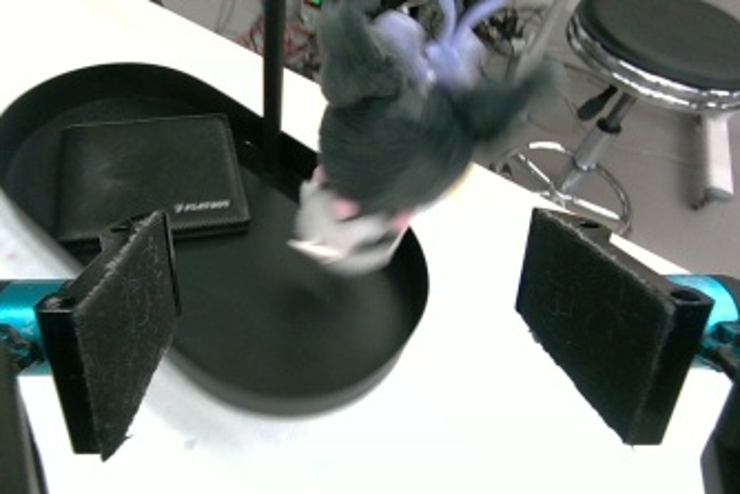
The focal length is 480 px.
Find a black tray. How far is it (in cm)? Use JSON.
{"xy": [291, 333], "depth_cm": 27.0}
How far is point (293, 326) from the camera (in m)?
0.273
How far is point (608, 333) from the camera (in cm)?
8.4
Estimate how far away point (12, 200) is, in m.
0.268
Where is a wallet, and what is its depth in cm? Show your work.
Pixel: (142, 167)
Opposite edges: (61, 187), (240, 172)
Size in pixels = sqrt((240 - 61)^2 + (187 - 172)^2) = 180 px
Physical size ≈ 11.0 cm
Distance = focal length * physical size / size in pixels = 480 * 11.0 / 180 = 29.3 cm
